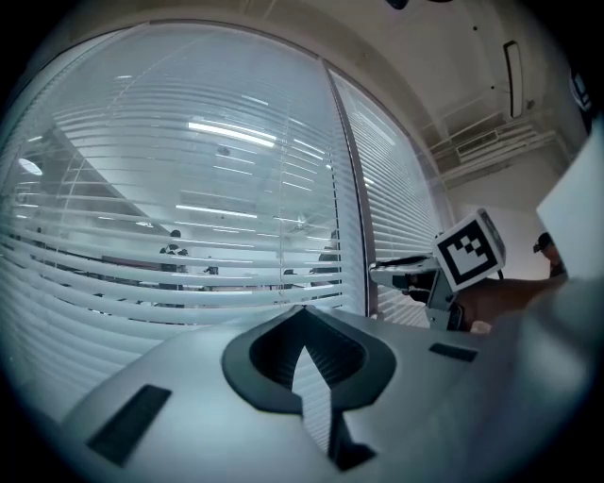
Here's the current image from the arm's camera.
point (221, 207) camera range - 6.8 in
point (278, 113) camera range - 9.6 in
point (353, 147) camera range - 12.9 in
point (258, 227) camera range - 7.6 in
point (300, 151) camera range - 9.9 in
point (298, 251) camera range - 8.4 in
